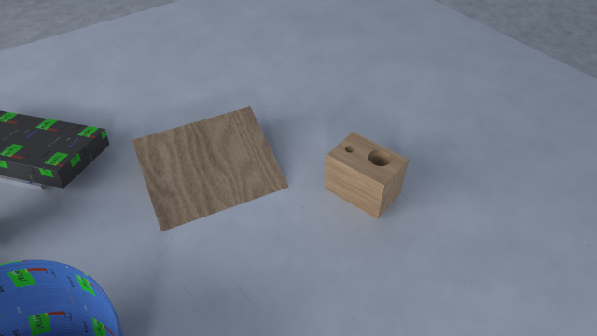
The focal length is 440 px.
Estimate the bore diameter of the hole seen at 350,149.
0.4 in
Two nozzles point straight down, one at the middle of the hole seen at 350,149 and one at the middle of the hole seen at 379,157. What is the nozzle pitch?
1.2 in
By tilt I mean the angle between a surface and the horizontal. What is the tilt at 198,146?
16°
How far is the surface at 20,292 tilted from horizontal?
80°
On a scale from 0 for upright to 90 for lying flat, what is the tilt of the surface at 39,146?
82°
